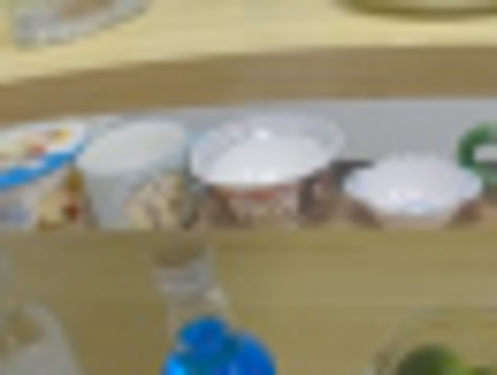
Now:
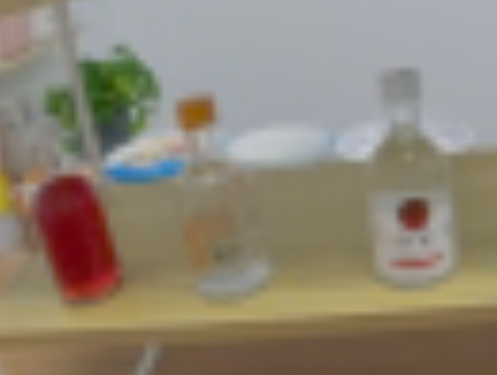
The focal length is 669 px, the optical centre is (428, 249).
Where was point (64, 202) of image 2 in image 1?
out of view
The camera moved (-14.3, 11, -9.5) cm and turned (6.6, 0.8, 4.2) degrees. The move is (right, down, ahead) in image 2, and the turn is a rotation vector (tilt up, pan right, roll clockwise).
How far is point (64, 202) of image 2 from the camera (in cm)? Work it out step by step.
In image 1: out of view, so can't triangulate
Depth ≈ 30.0 cm
